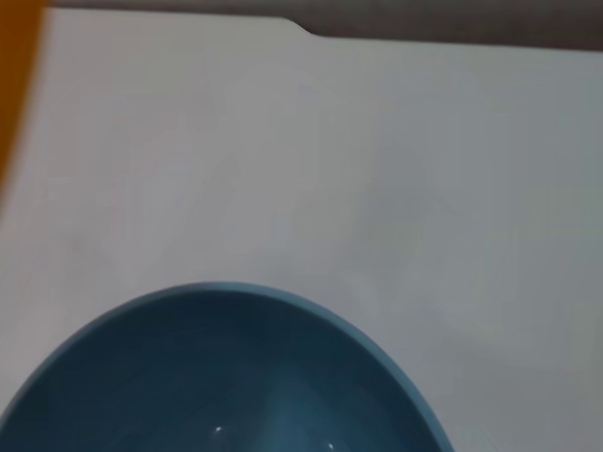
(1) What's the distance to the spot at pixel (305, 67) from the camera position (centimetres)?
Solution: About 50.8cm.
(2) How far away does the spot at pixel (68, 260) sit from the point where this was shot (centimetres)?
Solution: About 42.0cm.
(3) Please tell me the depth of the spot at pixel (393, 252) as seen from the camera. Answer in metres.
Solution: About 0.354m.
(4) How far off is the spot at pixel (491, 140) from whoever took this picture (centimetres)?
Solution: About 39.5cm.
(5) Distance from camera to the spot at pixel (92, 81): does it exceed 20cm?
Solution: Yes.
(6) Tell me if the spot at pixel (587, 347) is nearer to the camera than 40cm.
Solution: Yes.
